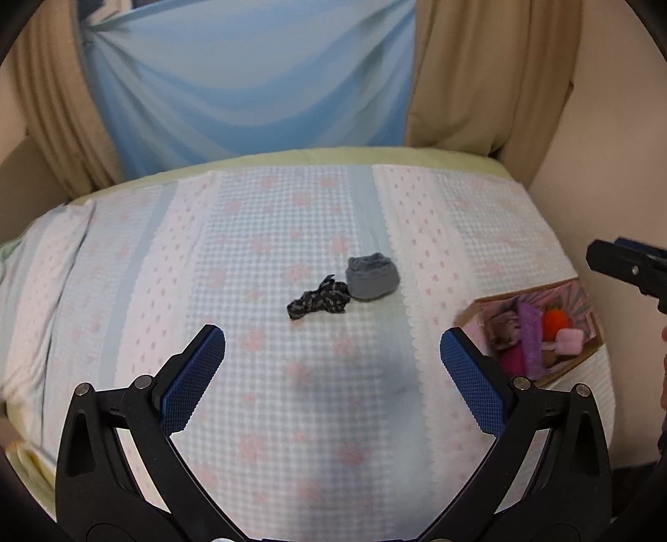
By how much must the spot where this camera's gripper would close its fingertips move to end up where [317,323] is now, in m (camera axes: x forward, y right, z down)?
(0.323, -0.028, 0.089)

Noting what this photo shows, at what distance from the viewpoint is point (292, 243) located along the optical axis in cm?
55.6

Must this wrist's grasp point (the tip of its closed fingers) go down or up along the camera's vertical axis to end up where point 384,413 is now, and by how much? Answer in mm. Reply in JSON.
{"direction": "down", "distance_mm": 224}

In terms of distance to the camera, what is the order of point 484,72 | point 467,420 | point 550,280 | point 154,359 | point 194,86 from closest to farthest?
point 467,420
point 154,359
point 550,280
point 484,72
point 194,86

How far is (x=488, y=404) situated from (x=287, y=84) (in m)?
0.982

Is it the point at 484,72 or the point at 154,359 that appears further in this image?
the point at 484,72

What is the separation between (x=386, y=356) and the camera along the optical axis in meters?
0.417

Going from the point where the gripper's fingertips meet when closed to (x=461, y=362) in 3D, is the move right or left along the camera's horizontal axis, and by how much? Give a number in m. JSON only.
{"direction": "right", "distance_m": 0.051}

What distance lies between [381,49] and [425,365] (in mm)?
954

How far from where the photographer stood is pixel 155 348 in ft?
1.326

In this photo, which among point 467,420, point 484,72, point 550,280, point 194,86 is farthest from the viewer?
point 194,86

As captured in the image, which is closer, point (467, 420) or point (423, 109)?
point (467, 420)

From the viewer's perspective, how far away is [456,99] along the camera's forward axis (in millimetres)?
640

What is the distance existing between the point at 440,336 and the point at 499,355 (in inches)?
4.94

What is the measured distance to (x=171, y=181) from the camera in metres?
0.702

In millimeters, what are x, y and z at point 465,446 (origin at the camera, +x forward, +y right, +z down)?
(298, 220, 320)

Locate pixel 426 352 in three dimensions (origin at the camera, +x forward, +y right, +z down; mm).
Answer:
(418, 167, 176)

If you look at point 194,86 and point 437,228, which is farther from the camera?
point 194,86

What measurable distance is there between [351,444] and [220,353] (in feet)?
1.142

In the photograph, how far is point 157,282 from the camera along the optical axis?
49.1cm

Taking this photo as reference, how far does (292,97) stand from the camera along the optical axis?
80.4 cm

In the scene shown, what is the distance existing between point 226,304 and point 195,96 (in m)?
0.804

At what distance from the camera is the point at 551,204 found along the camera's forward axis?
2.309 feet

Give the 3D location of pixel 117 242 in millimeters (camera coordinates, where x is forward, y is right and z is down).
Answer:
(562, -638, -36)

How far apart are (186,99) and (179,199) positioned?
457 millimetres

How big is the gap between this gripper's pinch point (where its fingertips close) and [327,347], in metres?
0.322

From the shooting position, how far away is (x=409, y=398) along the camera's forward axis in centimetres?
37.0
